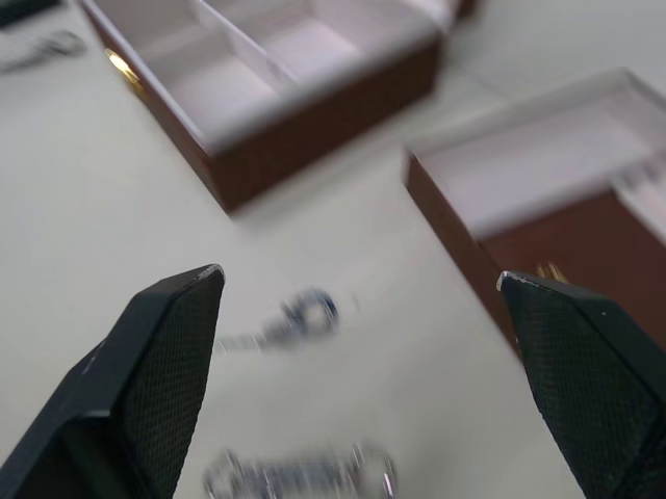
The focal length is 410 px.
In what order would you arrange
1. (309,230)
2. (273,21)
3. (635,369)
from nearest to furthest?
(635,369) < (309,230) < (273,21)

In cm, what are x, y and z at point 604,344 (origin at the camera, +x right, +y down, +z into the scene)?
(4.4, 1.6, 6.5)

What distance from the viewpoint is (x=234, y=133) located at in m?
0.210

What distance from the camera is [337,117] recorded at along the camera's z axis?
0.795 feet

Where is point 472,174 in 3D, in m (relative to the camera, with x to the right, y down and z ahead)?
(0.080, -0.041, 0.231)

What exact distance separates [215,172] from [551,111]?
204 millimetres

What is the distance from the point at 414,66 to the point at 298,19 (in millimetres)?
118

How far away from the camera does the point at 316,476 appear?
161mm

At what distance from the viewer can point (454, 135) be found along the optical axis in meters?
0.253

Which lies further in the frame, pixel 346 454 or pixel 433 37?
pixel 433 37

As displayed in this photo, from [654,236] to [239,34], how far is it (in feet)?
0.884

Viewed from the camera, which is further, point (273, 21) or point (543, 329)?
point (273, 21)

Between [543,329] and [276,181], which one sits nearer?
[543,329]

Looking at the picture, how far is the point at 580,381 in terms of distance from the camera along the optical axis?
0.071 meters

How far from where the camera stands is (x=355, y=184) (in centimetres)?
24.0

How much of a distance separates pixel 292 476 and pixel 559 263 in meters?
0.140

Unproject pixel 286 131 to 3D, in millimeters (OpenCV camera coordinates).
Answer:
(-26, -65, 227)

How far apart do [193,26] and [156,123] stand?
9.9cm

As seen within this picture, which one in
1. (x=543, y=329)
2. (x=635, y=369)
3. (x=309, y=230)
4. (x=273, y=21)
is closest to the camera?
(x=635, y=369)

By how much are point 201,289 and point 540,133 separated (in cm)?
22.9

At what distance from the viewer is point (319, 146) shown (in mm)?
246

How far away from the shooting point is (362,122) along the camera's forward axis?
0.256 meters

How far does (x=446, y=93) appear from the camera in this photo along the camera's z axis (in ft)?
0.900
